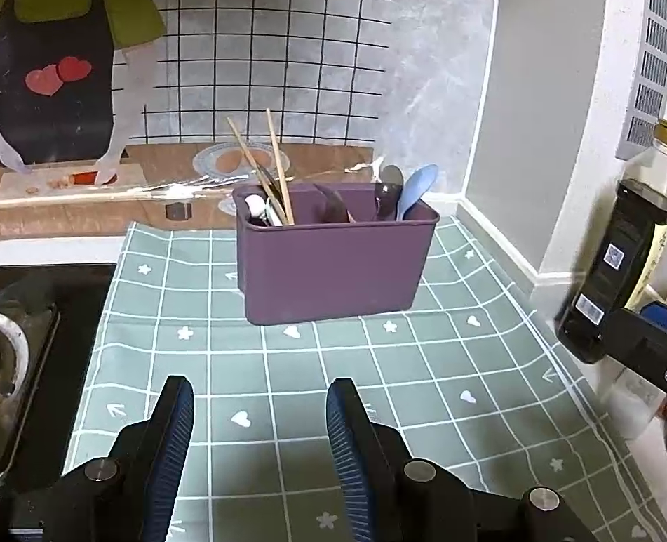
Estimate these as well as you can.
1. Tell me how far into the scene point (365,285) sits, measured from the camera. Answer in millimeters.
413 millimeters.
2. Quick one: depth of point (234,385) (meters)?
0.340 meters.
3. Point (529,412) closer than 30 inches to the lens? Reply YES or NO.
YES.
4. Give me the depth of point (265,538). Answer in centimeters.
23.4 centimeters.
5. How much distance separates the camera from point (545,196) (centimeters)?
43.5 centimeters.
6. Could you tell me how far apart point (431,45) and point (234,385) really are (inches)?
17.5 inches.
